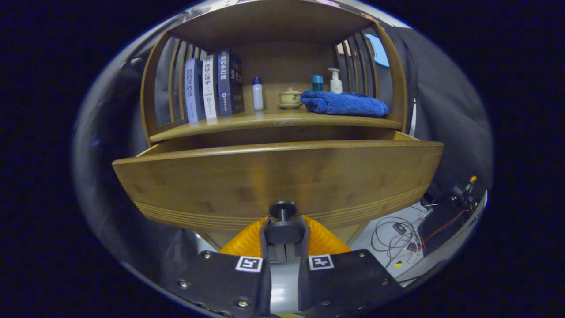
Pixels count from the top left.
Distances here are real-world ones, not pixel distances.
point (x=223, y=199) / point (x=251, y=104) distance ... 20in
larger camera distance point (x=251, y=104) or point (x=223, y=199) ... point (x=251, y=104)
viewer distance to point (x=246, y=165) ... 5in
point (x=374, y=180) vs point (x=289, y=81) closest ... point (x=374, y=180)
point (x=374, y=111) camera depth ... 10in
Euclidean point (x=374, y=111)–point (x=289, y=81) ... 15in
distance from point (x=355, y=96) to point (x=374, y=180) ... 9in
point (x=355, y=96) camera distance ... 10in
